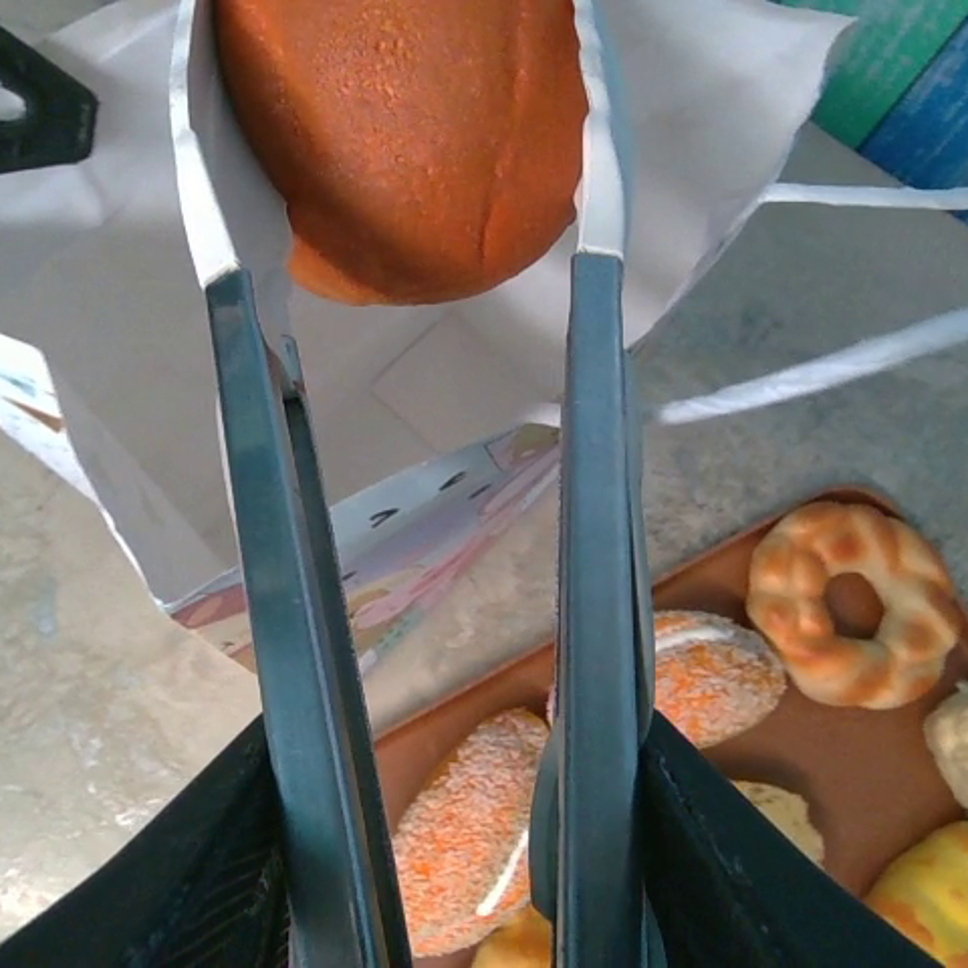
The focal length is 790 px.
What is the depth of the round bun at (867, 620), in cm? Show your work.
Real span ~ 10.5 cm
Edge pixels: (795, 512), (918, 697)
Span in pixels = sqrt((918 - 795)**2 + (697 - 512)**2) = 222 px
Distance = focal length * real span / span in pixels = 790 * 10.5 / 222 = 37.4 cm
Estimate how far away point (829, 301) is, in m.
0.470
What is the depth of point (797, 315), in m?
0.467
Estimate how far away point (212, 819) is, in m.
0.067
